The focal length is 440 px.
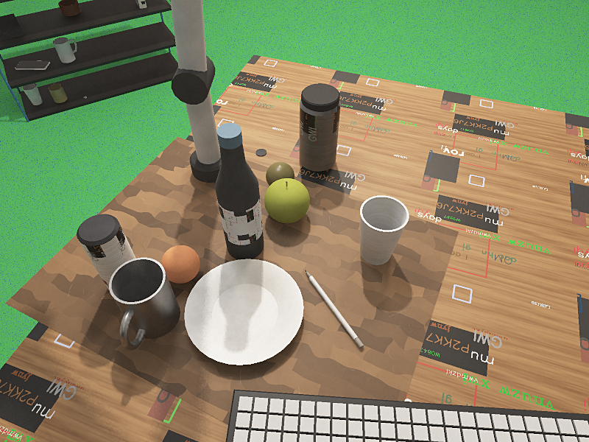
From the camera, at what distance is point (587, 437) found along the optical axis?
0.51m

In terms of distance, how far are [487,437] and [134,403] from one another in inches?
16.81

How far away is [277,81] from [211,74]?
1.207ft

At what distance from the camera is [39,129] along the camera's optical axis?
226.4 cm

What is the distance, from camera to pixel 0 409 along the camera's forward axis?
0.55m

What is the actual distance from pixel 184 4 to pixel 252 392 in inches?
19.85

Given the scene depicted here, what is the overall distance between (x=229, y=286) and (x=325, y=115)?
31.7 centimetres

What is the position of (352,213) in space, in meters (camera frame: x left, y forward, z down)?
(-0.099, 0.759, -0.013)

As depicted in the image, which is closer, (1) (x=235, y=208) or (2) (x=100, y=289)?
(1) (x=235, y=208)

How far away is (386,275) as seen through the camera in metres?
0.68

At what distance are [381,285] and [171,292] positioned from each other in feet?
1.00

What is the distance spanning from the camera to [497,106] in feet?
3.15

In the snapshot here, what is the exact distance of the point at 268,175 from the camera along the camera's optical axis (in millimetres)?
767

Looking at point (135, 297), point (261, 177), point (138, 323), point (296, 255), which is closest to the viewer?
point (138, 323)

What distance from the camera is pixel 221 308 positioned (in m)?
0.64

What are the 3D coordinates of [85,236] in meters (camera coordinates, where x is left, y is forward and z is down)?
(0.263, 0.556, 0.020)

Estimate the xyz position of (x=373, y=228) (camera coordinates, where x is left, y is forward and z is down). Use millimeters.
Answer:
(-110, 614, 11)

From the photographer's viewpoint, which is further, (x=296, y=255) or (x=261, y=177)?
(x=261, y=177)

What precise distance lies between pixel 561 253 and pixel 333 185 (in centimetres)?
38.7

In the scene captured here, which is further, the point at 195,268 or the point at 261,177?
the point at 261,177

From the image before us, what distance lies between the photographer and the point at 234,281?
66.2 cm

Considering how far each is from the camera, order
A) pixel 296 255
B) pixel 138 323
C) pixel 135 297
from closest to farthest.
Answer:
pixel 138 323 < pixel 135 297 < pixel 296 255

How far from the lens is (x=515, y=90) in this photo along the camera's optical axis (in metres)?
2.48
